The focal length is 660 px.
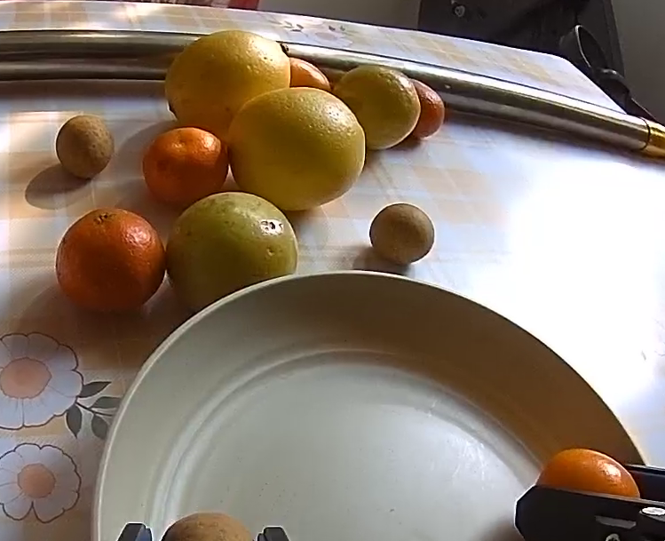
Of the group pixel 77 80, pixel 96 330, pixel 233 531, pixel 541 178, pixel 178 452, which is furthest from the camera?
pixel 541 178

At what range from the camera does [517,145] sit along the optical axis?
0.440 m

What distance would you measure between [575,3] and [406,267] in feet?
3.409

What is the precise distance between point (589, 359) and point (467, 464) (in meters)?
0.110

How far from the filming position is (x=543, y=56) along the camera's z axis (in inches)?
25.60

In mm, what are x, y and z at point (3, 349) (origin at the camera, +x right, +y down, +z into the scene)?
(-108, 24, 200)

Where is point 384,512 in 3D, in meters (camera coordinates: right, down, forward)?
(0.018, 0.075, 0.200)

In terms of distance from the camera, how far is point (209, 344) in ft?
0.663

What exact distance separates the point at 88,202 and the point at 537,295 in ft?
0.703

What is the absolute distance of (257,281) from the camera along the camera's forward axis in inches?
8.83

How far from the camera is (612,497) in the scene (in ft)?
0.556

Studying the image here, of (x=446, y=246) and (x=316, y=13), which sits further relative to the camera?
(x=316, y=13)

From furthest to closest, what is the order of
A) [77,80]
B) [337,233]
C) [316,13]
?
[316,13], [77,80], [337,233]

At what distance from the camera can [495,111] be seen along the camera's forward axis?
44.5cm

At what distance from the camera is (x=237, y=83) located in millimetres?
292

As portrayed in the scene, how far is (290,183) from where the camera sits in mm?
273

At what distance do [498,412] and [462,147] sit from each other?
209mm

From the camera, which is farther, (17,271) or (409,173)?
(409,173)

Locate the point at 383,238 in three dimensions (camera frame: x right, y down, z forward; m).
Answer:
(0.022, -0.014, 0.289)

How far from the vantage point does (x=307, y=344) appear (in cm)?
23.0

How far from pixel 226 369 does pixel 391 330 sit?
66mm

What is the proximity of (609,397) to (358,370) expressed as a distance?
133mm

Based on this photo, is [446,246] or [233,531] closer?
[233,531]
